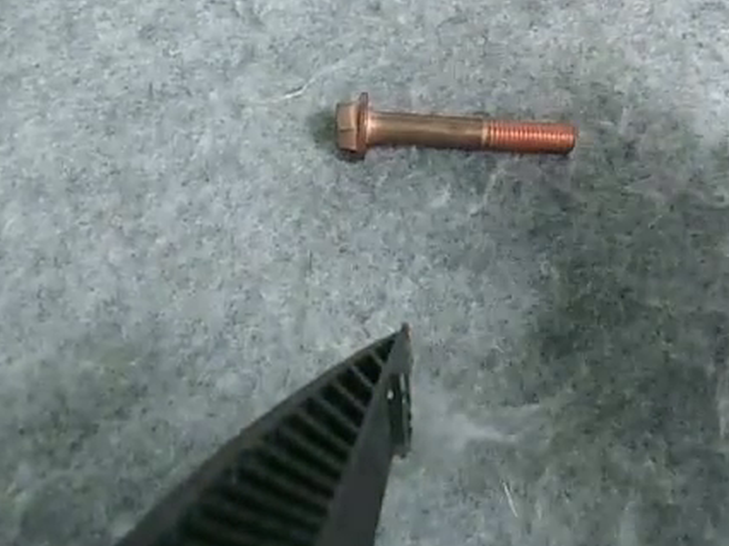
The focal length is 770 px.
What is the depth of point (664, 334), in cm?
22.3
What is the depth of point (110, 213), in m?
0.234
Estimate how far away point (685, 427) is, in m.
0.212
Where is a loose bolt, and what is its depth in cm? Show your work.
Pixel: (456, 132)
Edge pixels: (336, 124), (556, 122)
Size in the image = sqrt((556 - 336)^2 + (124 - 122)^2) = 220 px
Physical size ≈ 6.9 cm
Distance from the camera = focal length * physical size / size in the image = 770 * 6.9 / 220 = 24.1 cm
